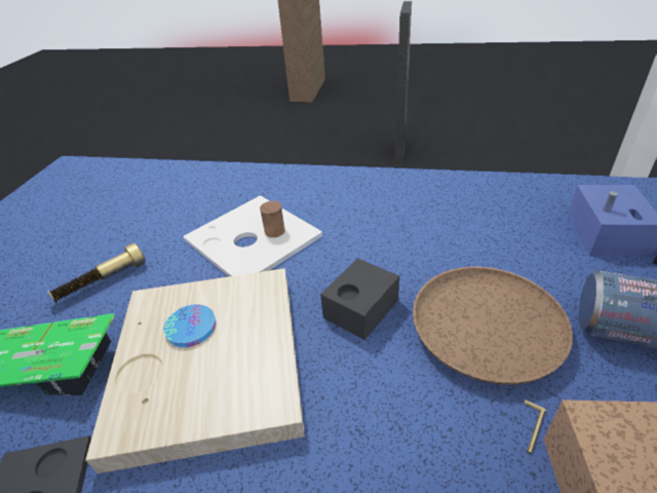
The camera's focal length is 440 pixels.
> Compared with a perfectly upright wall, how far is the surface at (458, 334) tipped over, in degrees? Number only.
90
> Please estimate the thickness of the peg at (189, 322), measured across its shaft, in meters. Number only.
0.054
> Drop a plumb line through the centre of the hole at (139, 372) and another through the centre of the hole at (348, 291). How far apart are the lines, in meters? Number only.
0.222
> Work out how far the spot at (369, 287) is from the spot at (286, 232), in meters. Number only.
0.182
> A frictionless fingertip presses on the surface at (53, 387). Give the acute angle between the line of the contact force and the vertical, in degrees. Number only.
90
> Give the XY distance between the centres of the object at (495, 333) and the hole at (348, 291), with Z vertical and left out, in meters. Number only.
0.149
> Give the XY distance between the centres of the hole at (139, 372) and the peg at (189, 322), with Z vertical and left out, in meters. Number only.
0.067
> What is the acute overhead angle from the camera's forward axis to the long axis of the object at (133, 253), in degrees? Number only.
50
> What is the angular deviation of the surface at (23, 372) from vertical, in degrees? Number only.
80
